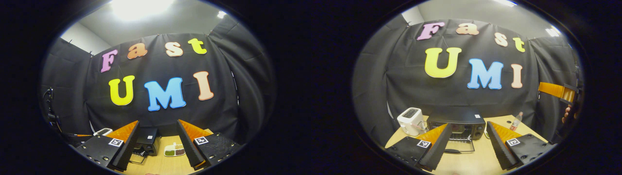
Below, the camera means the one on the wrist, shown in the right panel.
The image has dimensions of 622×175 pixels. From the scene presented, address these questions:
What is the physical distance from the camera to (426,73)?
25.76 inches

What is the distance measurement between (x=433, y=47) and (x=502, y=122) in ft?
3.668

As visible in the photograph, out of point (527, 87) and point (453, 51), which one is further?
point (527, 87)

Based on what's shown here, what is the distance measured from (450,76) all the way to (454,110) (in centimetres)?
34.2

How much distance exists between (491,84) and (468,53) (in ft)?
1.400

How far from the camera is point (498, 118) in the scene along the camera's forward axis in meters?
0.750

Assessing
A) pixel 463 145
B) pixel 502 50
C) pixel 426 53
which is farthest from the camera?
pixel 502 50

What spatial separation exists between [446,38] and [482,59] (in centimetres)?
47.0

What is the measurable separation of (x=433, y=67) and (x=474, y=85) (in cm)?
44.1

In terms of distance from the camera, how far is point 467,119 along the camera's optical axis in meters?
0.431

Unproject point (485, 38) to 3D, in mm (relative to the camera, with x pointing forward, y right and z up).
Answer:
(693, 218, 643)

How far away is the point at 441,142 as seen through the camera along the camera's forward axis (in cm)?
7.9

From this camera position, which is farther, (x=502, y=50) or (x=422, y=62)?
(x=502, y=50)

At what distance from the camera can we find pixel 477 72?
0.725 metres

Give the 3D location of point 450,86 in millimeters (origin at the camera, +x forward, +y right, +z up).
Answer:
(703, -150, 23)

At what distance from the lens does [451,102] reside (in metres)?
0.719

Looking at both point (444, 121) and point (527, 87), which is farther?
point (527, 87)

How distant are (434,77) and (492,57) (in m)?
0.634

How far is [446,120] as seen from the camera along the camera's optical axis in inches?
15.47

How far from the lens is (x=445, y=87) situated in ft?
2.283

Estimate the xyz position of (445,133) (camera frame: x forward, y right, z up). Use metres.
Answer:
(0.102, -0.035, -0.082)

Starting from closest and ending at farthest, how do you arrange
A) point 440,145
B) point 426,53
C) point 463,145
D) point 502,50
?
point 440,145 → point 463,145 → point 426,53 → point 502,50

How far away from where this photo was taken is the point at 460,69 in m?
0.705
